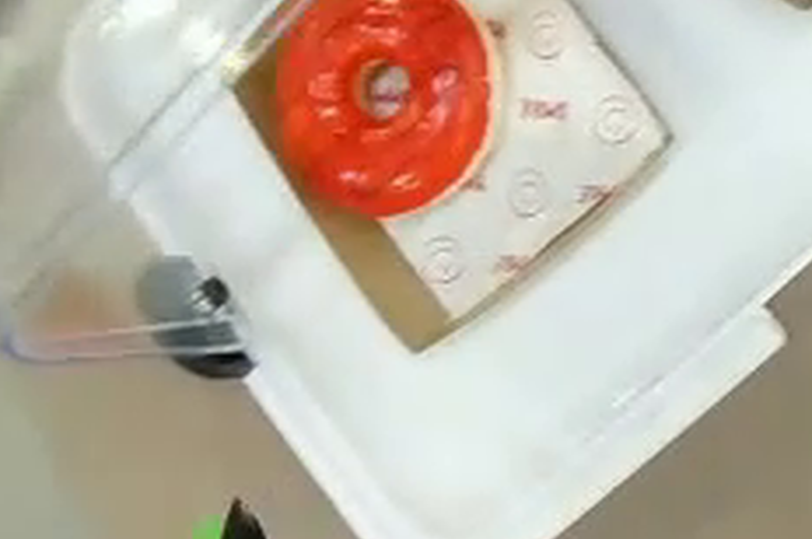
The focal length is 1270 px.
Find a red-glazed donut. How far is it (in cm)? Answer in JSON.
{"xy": [386, 61], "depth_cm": 44.7}
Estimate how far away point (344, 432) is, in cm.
46.1
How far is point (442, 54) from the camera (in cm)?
44.4
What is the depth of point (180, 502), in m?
0.48
